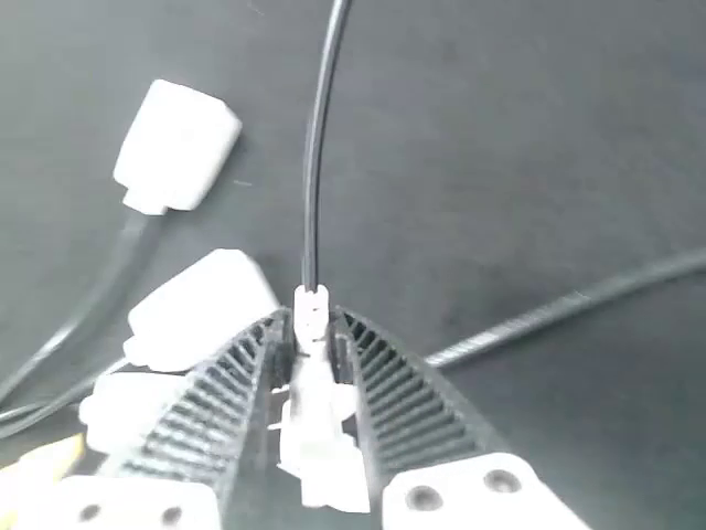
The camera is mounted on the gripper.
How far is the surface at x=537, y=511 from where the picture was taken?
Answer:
Roughly 2.8 inches
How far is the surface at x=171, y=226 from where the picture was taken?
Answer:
Roughly 8.9 inches
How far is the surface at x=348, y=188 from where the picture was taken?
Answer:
Roughly 8.3 inches
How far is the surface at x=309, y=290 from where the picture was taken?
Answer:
Roughly 5.2 inches
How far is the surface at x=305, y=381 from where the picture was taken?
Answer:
Roughly 4.8 inches
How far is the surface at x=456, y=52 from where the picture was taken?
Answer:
Roughly 8.4 inches
